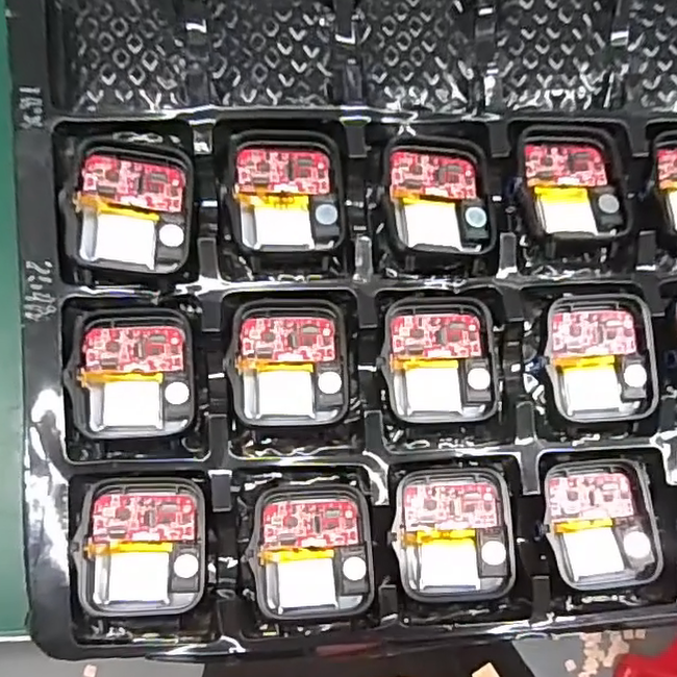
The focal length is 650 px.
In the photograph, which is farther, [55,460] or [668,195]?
[668,195]

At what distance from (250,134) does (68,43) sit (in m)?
0.069

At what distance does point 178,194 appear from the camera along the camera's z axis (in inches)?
8.96

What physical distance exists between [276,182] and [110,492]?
11.4cm

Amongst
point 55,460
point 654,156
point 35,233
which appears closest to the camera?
point 55,460

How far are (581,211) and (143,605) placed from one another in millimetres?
192

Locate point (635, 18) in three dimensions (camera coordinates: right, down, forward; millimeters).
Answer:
(107, -109, 262)

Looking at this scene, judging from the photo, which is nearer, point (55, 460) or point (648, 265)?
point (55, 460)

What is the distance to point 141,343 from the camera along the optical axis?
8.48 inches

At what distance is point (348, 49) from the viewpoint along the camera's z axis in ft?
0.823

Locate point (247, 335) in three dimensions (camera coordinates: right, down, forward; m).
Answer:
(-0.029, 0.002, 0.216)

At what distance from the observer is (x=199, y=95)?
0.773 ft

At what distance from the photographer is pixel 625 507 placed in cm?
20.8

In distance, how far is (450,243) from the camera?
0.745 ft

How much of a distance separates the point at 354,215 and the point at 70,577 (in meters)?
0.150

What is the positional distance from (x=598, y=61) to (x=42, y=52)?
7.42 inches

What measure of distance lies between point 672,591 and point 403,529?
9.3 cm

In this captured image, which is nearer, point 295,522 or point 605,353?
point 295,522

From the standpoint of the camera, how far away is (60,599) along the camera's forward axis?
0.603ft

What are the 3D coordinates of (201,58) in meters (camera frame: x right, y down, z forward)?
(-0.046, -0.089, 0.248)

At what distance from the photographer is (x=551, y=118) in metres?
0.244

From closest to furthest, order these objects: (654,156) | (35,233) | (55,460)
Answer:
(55,460) < (35,233) < (654,156)

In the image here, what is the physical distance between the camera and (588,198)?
0.768 feet
